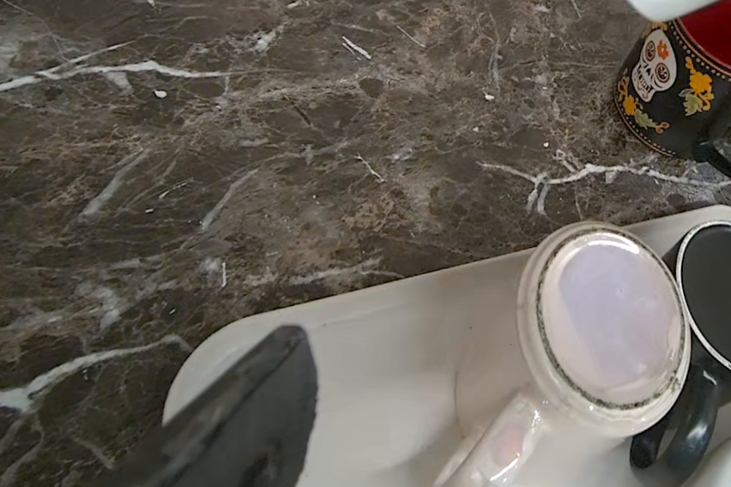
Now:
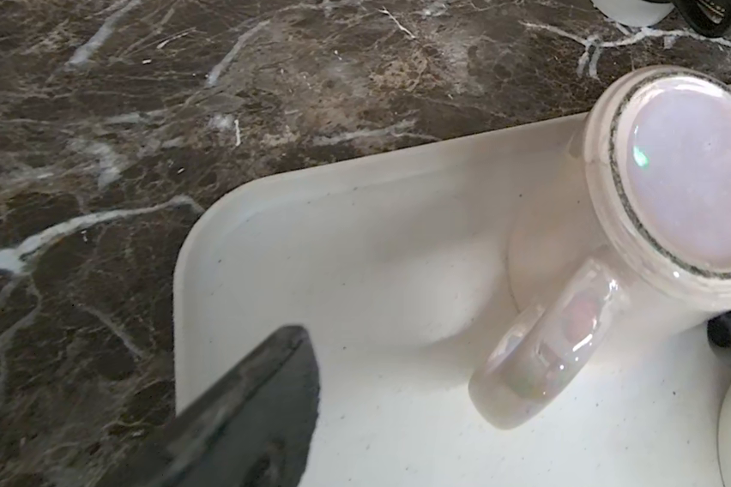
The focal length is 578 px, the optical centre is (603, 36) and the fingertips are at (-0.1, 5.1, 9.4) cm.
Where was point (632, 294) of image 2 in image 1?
[552, 424]
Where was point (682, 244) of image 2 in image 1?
[591, 381]
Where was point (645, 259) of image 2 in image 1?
[561, 394]
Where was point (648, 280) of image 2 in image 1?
[564, 412]
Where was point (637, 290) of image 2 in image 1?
[556, 420]
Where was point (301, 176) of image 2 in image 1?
[281, 314]
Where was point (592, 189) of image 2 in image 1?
[521, 332]
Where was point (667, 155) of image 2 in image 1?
[585, 302]
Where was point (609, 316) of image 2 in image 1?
[532, 444]
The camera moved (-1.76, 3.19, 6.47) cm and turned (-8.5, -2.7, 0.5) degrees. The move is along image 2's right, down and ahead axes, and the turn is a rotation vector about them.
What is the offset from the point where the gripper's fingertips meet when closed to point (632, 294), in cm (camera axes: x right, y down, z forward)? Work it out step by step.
In image 1: (552, 424)
Lens distortion: small
Without the rotation = (552, 424) rotated by (8.5, 2.7, -0.5) degrees = (585, 310)
Parallax in x = 585 - 632 = -47 px
Pixels from centre = 585 - 603 = -18 px
Depth = (focal length * move right - pixels from centre * move ahead) / parallax = (578 * (-1.76) - (-18) * 6.47) / (-47) = (-1017.28 - (-116.46)) / (-47) = -900.82 / (-47) = 19.2 cm
Right of the camera ≈ 0.9 cm
Down from the camera ≈ 8.0 cm
From the fingertips = (right, down, depth) - fingertips = (0.9, 8.0, 19.2) - (-0.1, 5.1, 9.4) = (1.0, 2.9, 9.8) cm
If I closed now, would that point be between the fingertips? no
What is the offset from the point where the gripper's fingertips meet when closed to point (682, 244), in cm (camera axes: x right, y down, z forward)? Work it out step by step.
In image 1: (591, 381)
Lens distortion: small
Without the rotation = (591, 381) rotated by (8.5, 2.7, -0.5) degrees = (621, 273)
Parallax in x = 621 - 682 = -61 px
Pixels from centre = 621 - 603 = 18 px
Depth = (focal length * move right - pixels from centre * move ahead) / parallax = (578 * (-1.76) - 18 * 6.47) / (-61) = (-1017.28 - 116.46) / (-61) = -1133.74 / (-61) = 18.6 cm
Right of the camera ≈ 2.5 cm
Down from the camera ≈ 6.3 cm
From the fingertips = (right, down, depth) - fingertips = (2.5, 6.3, 18.6) - (-0.1, 5.1, 9.4) = (2.6, 1.2, 9.2) cm
If I closed now, would that point be between the fingertips? no
